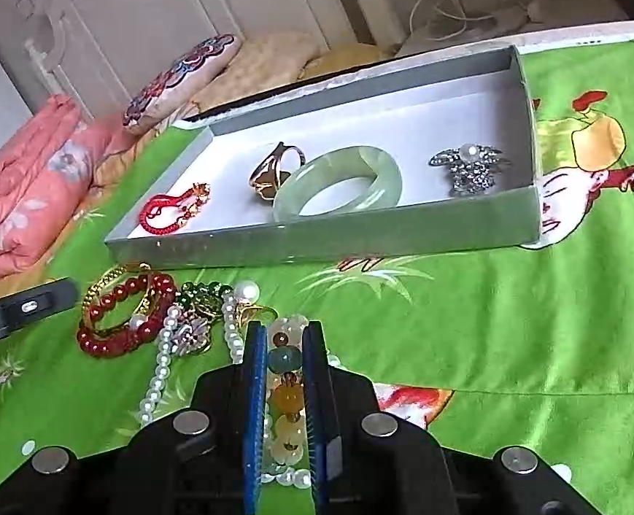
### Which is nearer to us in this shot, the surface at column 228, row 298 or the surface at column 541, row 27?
The surface at column 228, row 298 sits closer.

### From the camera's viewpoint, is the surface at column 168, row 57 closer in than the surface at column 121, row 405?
No.

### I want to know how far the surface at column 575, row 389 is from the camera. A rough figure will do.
The camera is 13 centimetres from the surface at column 575, row 389.

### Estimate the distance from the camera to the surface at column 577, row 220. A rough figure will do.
Roughly 18 centimetres.

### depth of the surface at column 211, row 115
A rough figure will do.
Maybe 55 centimetres.

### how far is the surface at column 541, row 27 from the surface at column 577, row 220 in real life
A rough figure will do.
About 72 centimetres, straight-line.

